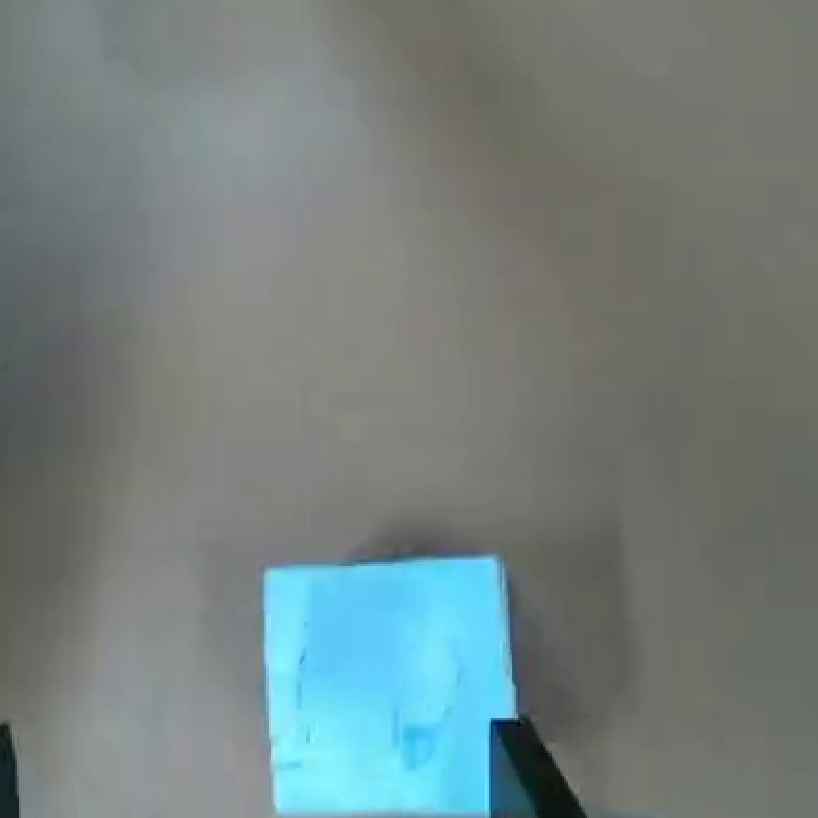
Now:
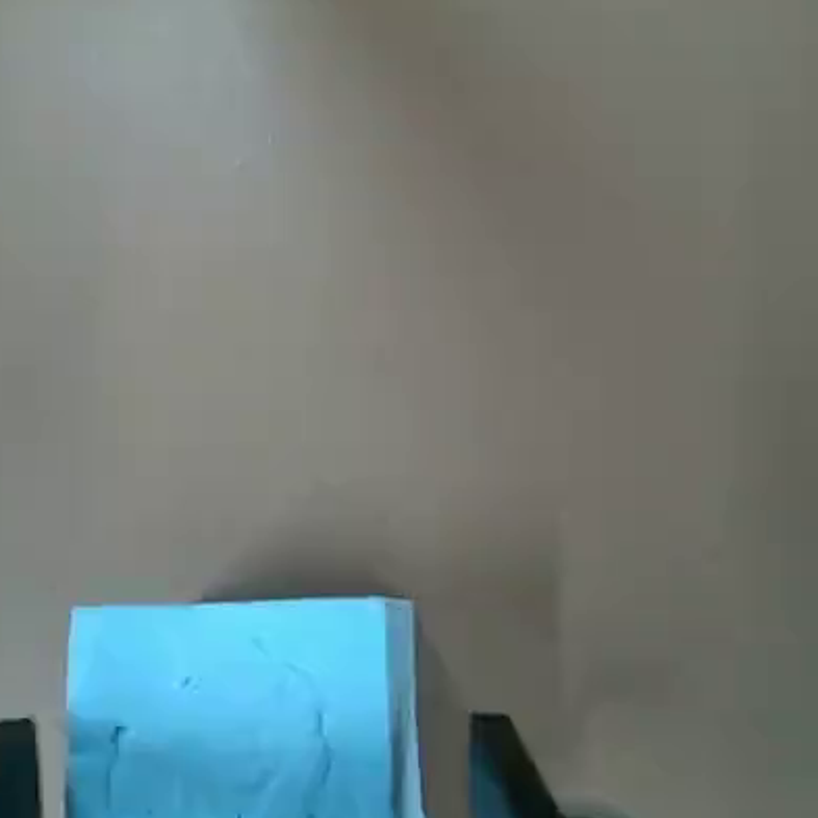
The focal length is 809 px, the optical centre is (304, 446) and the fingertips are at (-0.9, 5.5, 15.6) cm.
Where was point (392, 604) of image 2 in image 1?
[497, 555]
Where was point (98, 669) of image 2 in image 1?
[287, 610]
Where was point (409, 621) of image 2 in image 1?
[504, 571]
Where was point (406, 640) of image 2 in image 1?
[502, 586]
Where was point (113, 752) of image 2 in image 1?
[301, 668]
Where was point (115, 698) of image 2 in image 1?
[300, 630]
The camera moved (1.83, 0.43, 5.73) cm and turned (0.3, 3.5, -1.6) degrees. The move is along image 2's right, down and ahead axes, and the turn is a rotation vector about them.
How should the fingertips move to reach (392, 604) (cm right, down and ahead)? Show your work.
Match in image 1: (497, 555)
Lens distortion: small
Without the rotation = (497, 555) rotated by (-0.3, -3.5, 1.6) degrees = (442, 563)
Disparity in x = 442 - 392 = 50 px
Pixels from centre = 442 - 304 = 138 px
Depth = (focal length * move right - pixels from centre * move ahead) / disparity = (809 * 1.83 - 138 * 5.73) / 50 = (1480.47 - 790.74) / 50 = 689.73 / 50 = 13.8 cm
Right of the camera = (x - centre x) * depth / focal length = (392 - 304) * 13.8 / 809 = 1.5 cm
Down from the camera = (y - centre y) * depth / focal length = (604 - 446) * 13.8 / 809 = 2.7 cm
Offset = (right, down, depth) - fingertips = (1.5, 2.7, 13.8) - (-0.9, 5.5, 15.6) = (2.4, -2.8, -1.8) cm
Would the fingertips close on that exact spot? no
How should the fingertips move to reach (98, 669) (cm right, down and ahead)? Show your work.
Match in image 1: (287, 610)
Lens distortion: small
Without the rotation = (287, 610) rotated by (-0.3, -3.5, 1.6) degrees = (233, 614)
Disparity in x = 233 - 98 = 135 px
Pixels from centre = 233 - 304 = -71 px
Depth = (focal length * move right - pixels from centre * move ahead) / disparity = (809 * 1.83 - (-71) * 5.73) / 135 = (1480.47 - (-406.83)) / 135 = 1887.3 / 135 = 14.0 cm
Right of the camera = (x - centre x) * depth / focal length = (98 - 304) * 14.0 / 809 = -3.6 cm
Down from the camera = (y - centre y) * depth / focal length = (669 - 446) * 14.0 / 809 = 3.9 cm
Offset = (right, down, depth) - fingertips = (-3.6, 3.9, 14.0) - (-0.9, 5.5, 15.6) = (-2.7, -1.6, -1.6) cm
Would the fingertips close on that exact spot? maybe
